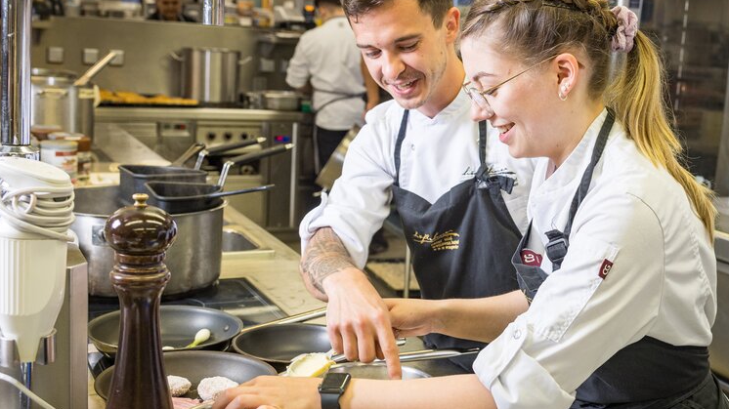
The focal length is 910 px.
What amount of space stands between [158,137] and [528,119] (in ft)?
17.8

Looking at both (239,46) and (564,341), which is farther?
(239,46)

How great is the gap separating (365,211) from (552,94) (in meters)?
0.78

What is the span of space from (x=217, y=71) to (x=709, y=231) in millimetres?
5976

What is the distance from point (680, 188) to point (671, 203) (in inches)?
2.5

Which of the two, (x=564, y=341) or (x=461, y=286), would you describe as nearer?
(x=564, y=341)

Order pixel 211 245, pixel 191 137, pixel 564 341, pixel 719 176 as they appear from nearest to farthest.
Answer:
pixel 564 341 < pixel 211 245 < pixel 719 176 < pixel 191 137

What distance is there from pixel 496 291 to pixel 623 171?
0.69m

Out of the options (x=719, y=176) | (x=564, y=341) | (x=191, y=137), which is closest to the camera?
(x=564, y=341)

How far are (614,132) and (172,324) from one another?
879mm

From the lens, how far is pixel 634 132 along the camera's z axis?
136cm

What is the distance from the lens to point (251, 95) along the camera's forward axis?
6967 millimetres

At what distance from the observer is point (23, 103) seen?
1.09 m

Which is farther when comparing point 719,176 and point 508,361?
point 719,176

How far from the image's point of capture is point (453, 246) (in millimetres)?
1948

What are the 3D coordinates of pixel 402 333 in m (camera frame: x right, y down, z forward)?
(0.07, 0.23, 1.63)

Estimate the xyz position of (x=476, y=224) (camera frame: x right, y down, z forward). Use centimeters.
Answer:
(24, 4, 192)

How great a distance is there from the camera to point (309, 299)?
201 cm

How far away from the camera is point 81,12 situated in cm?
704

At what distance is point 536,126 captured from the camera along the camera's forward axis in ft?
4.45

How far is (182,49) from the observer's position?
7.09m

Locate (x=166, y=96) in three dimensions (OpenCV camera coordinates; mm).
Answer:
(-1536, -843, 7137)

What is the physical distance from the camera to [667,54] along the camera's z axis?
385cm
